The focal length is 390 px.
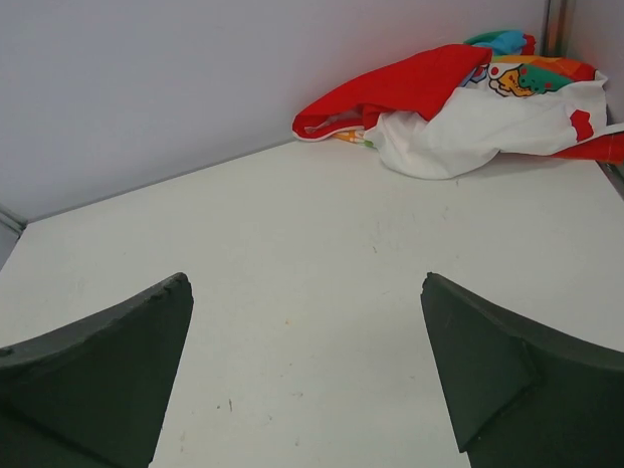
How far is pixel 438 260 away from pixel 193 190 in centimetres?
49.2

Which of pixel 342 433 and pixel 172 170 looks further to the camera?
pixel 172 170

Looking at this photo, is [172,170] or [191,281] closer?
[191,281]

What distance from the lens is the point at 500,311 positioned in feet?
0.344

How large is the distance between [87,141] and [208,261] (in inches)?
15.49

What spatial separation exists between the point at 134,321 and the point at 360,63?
0.646m

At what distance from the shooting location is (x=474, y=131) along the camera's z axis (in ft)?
1.674

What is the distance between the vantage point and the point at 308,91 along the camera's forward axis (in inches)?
27.26

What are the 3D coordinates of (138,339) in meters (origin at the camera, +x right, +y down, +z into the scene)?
(-0.046, 0.028, 0.102)

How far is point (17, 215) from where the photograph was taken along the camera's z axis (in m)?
0.946

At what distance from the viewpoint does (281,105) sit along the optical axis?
0.716m

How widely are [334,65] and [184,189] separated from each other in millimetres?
368

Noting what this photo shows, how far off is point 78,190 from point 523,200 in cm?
88.8

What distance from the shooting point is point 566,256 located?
0.428 m

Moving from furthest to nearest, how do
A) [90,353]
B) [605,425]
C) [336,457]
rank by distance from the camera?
[336,457] → [90,353] → [605,425]

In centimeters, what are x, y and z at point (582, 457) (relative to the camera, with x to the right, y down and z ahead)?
(4.7, 3.9, 6.7)

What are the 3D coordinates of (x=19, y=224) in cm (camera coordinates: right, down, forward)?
(-72.3, -2.4, 95.4)

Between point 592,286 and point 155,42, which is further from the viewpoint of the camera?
point 155,42

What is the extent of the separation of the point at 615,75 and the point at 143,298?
604 millimetres

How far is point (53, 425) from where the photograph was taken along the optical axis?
0.069m

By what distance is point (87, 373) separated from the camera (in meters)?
0.079

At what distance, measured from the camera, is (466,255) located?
471mm

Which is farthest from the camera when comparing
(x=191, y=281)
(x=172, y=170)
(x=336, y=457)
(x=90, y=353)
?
(x=172, y=170)
